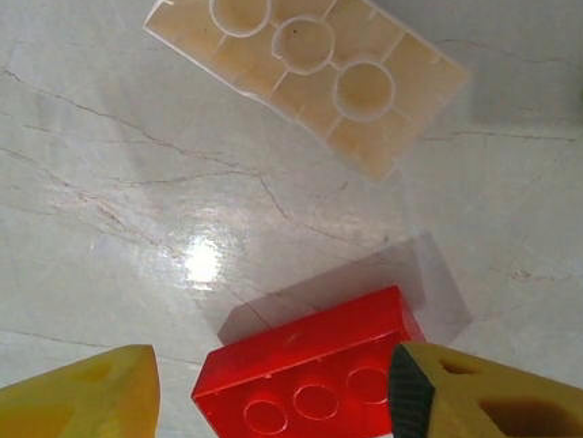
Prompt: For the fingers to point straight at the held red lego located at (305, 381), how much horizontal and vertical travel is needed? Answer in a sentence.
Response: The planar move that aligns the end effector with the held red lego located at (305, 381) is 0.4 inches right and 1.7 inches down.

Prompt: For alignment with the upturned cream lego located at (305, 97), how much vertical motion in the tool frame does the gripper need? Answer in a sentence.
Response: The vertical component of the upturned cream lego located at (305, 97)'s offset from the gripper axis, in the wrist image, is 1.3 inches up.

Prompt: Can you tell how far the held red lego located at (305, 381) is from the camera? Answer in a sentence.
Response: Measured from the camera, the held red lego located at (305, 381) is 5.7 inches away.

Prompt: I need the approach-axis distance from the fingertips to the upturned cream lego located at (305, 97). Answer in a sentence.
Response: The remaining forward travel before the fingers are even with the upturned cream lego located at (305, 97) is 2.0 inches.

